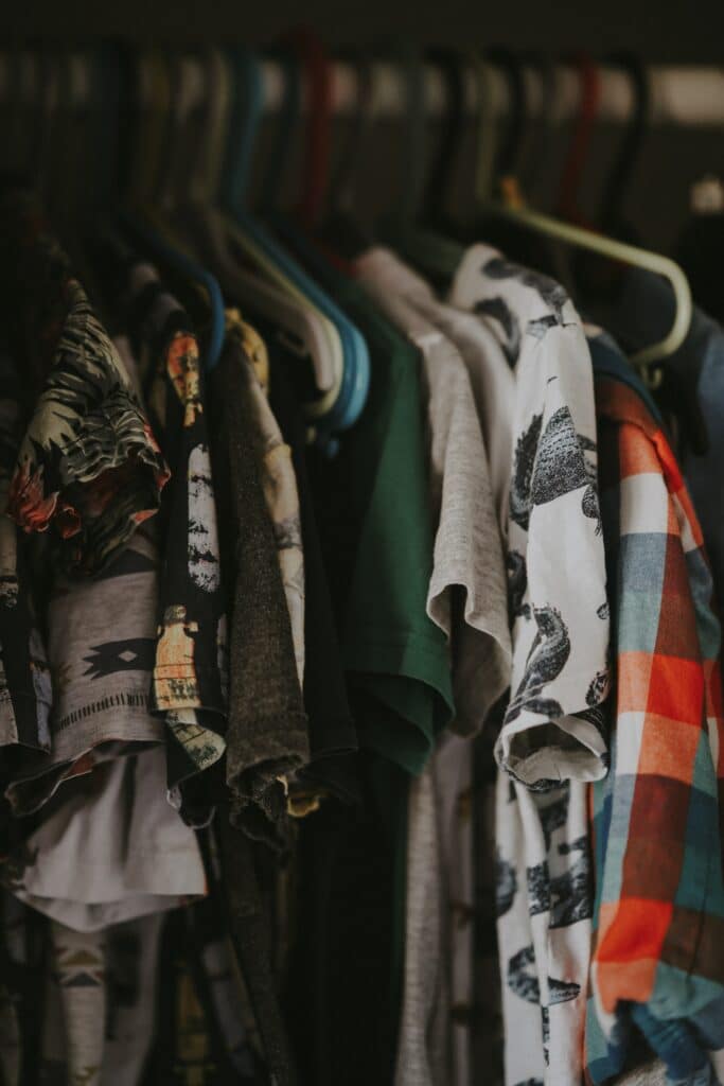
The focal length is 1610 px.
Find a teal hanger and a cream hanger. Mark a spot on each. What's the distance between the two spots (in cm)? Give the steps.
Teal hanger: pixel (283, 259), depth ≈ 94.0 cm
Cream hanger: pixel (268, 272), depth ≈ 92.6 cm
Gap in the image plane ≈ 1.3 cm
Depth gap = 94.0 - 92.6 = 1.4 cm
Distance = √(gap in the image plane² + depth gap²) = √(1.3² + 1.4²) = 1.9 cm
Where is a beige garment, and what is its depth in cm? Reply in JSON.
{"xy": [276, 486], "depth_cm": 82.2}
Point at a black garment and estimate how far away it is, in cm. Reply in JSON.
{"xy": [253, 614], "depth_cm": 76.3}
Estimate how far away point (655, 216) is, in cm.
127.2
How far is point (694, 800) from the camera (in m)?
0.750
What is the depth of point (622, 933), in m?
0.731
